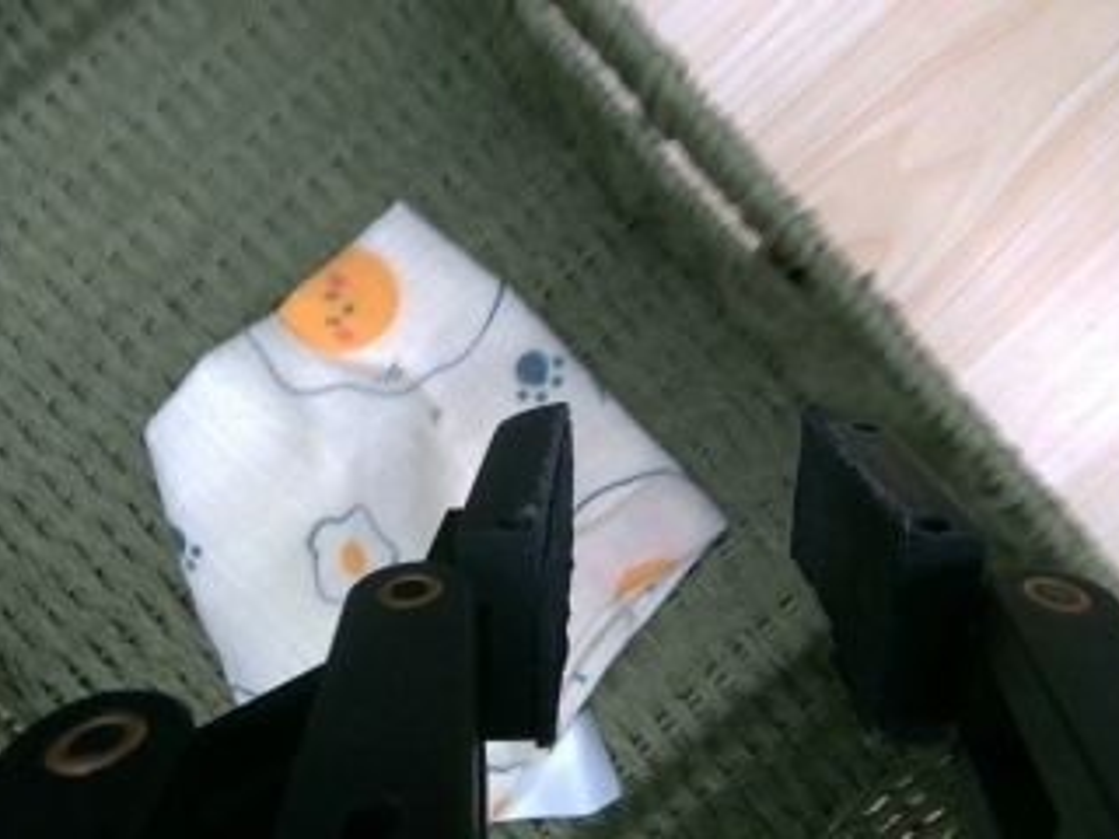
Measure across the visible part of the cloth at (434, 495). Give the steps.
Real size ≈ 14.0 cm
Endpoints: (232, 685), (580, 360)
Size in pixels = √((580 - 232)² + (685 - 360)²) = 476 px
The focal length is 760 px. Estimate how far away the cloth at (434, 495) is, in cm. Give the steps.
Depth = focal length × real size / size in pixels = 760 × 14.0 / 476 = 22.4 cm
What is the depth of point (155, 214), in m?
0.245
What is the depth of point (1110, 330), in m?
0.244
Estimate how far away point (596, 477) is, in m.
0.226
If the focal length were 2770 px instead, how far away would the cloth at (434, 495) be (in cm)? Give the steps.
Depth = focal length × real size / size in pixels = 2770 × 14.0 / 476 = 81.5 cm
